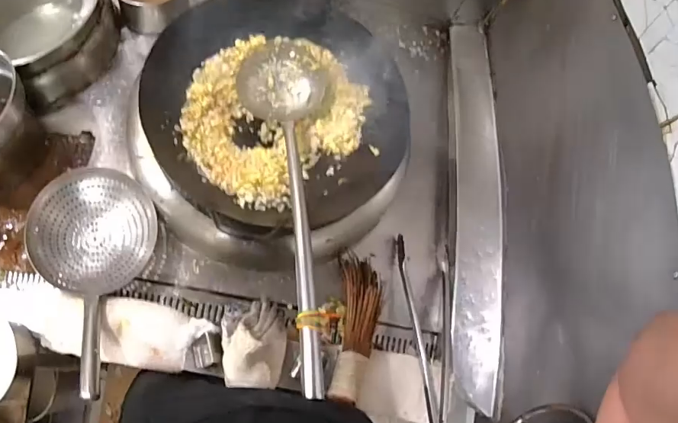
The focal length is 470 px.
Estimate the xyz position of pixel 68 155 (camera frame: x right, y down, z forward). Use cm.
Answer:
(-51.2, -12.7, 79.7)

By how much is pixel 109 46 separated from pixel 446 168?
74.4 centimetres

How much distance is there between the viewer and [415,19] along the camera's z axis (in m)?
1.09

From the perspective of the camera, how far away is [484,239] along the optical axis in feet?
2.92

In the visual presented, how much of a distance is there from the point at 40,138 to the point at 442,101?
0.84 metres

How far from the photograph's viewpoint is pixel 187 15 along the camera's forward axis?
27.80 inches

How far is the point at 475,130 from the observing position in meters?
0.97

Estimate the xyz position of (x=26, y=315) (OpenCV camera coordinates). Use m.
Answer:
(-0.525, 0.166, 0.650)

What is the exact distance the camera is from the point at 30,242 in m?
0.67

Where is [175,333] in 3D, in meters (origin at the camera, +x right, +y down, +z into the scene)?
(-0.257, 0.192, 0.691)

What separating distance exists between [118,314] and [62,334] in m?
0.11

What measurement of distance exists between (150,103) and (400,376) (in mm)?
603

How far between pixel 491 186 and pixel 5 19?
44.95 inches

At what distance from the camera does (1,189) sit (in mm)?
746

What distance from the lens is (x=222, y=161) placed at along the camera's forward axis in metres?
0.74

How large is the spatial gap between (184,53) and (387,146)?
0.37 meters

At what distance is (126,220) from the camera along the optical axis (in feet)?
2.50

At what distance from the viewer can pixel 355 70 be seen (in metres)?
0.81
